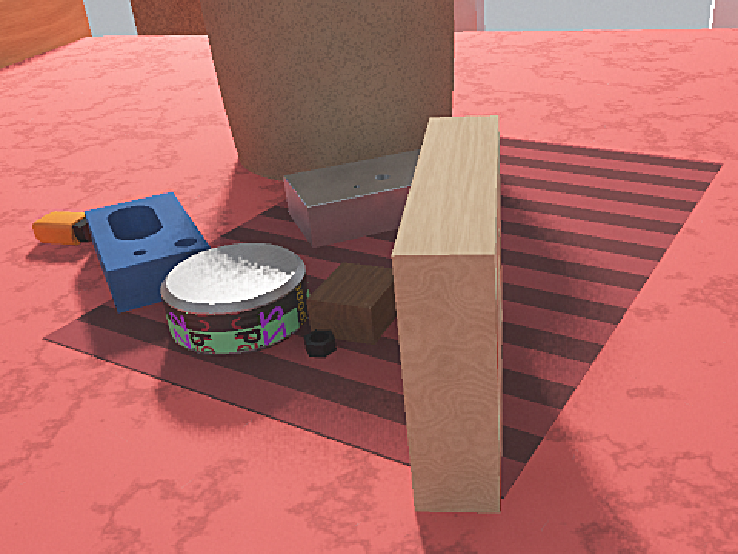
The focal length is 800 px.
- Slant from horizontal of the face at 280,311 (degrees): 90
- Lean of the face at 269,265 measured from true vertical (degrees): 90
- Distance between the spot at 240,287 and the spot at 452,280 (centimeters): 20.6
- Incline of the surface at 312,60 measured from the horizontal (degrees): 88
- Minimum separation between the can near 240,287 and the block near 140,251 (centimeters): 1.2
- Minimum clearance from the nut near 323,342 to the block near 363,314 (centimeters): 0.4
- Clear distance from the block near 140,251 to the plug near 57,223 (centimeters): 0.7
